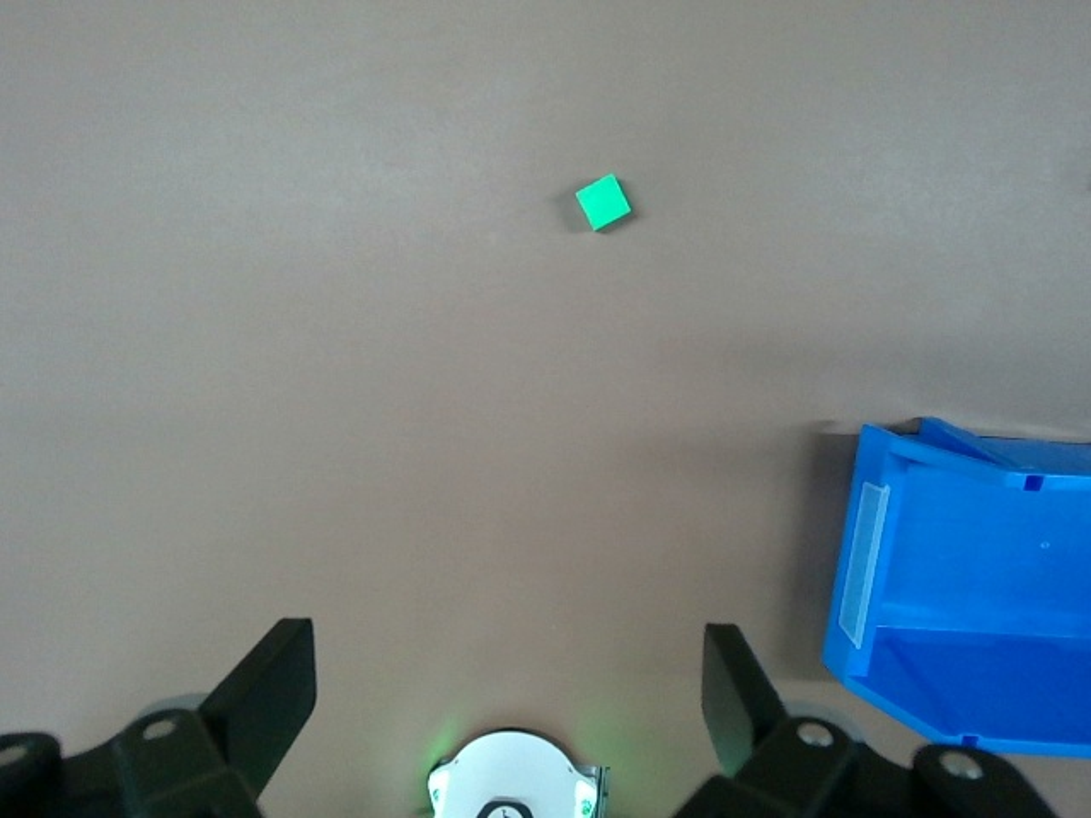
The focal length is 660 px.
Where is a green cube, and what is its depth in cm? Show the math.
Location: (604, 203)
Edge pixels: (593, 182), (613, 222)
Apparent span = sqrt((613 - 593)**2 + (222 - 182)**2) = 45 px
Real span ~ 3.6 cm
Distance = focal length * real span / apparent span = 660 * 3.6 / 45 = 52.8 cm
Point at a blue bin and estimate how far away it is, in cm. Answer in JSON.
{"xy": [960, 629], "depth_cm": 64.2}
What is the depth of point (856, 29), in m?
0.52
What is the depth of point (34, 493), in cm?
66.5
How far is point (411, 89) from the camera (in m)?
0.55
